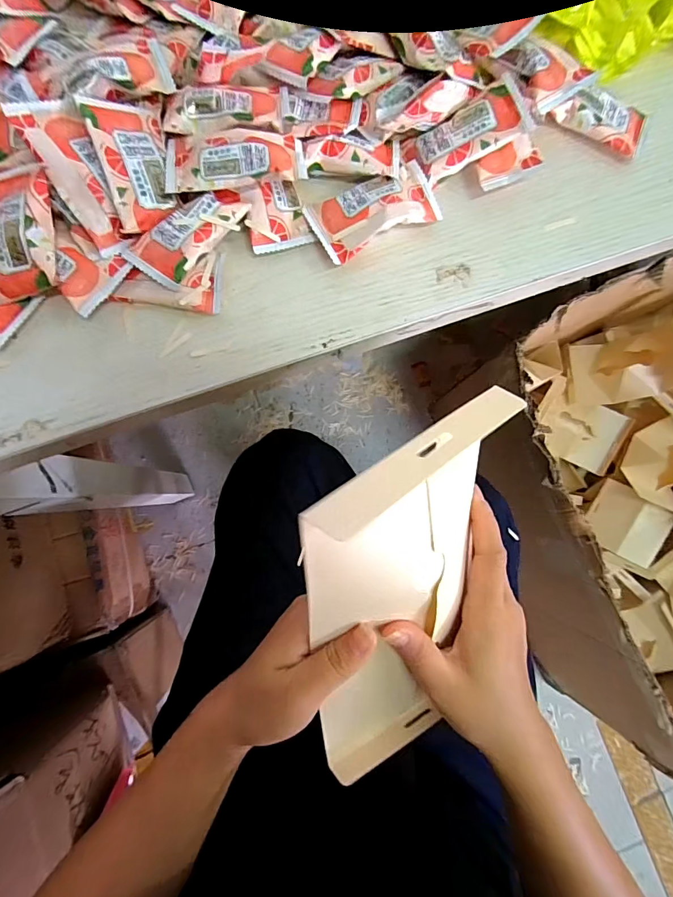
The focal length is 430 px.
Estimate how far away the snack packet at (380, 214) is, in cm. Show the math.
Endpoints: (315, 237), (430, 185)
True size ≈ 7.3 cm
Size in the image = sqrt((430 - 315)^2 + (237 - 185)^2) = 126 px
Distance from the camera = focal length * true size / size in the image = 430 * 7.3 / 126 = 24.9 cm
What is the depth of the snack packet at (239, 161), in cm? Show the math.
Endpoints: (165, 168), (296, 154)
True size ≈ 7.1 cm
Size in the image = sqrt((296 - 165)^2 + (168 - 154)^2) = 132 px
Distance from the camera = focal length * true size / size in the image = 430 * 7.1 / 132 = 23.1 cm
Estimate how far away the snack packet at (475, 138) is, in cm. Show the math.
Endpoints: (405, 161), (516, 86)
True size ≈ 7.8 cm
Size in the image = sqrt((516 - 405)^2 + (161 - 86)^2) = 134 px
Distance from the camera = focal length * true size / size in the image = 430 * 7.8 / 134 = 25.0 cm
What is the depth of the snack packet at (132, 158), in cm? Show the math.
Endpoints: (92, 98), (141, 235)
True size ≈ 7.7 cm
Size in the image = sqrt((141 - 92)^2 + (235 - 98)^2) = 145 px
Distance from the camera = focal length * true size / size in the image = 430 * 7.7 / 145 = 22.8 cm
